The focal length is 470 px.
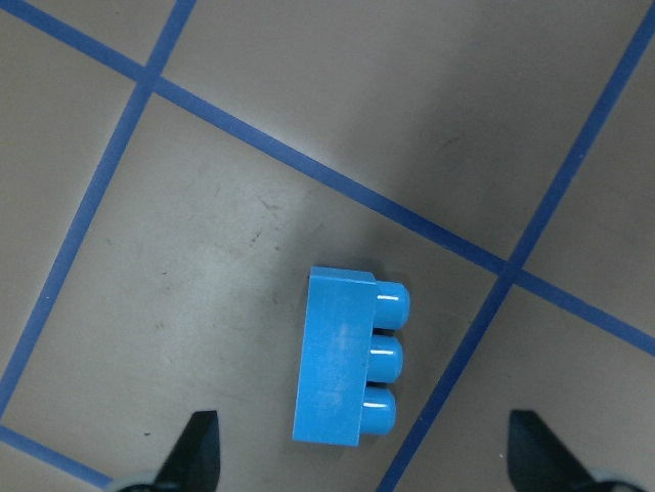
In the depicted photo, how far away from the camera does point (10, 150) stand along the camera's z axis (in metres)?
0.274

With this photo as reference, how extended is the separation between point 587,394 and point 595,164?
0.469ft

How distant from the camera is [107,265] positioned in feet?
0.930

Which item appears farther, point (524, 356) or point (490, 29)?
point (524, 356)

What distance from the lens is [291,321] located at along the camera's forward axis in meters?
0.290

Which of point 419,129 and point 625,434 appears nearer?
point 419,129

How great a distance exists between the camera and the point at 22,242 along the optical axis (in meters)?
0.281

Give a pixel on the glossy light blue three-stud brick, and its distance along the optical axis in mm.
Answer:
(344, 359), 263 mm

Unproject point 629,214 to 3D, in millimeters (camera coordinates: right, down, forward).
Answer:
(180, -20, 285)

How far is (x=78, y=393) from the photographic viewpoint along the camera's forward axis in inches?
11.55

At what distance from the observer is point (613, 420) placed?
302 mm

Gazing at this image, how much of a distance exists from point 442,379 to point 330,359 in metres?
0.081

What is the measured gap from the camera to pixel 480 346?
0.965 ft

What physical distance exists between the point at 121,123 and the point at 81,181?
42mm

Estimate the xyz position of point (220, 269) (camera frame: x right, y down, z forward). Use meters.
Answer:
(-0.066, 0.013, 0.285)

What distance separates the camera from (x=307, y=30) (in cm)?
26.9

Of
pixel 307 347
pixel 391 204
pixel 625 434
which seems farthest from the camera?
pixel 625 434

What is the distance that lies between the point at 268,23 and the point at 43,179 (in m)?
0.159
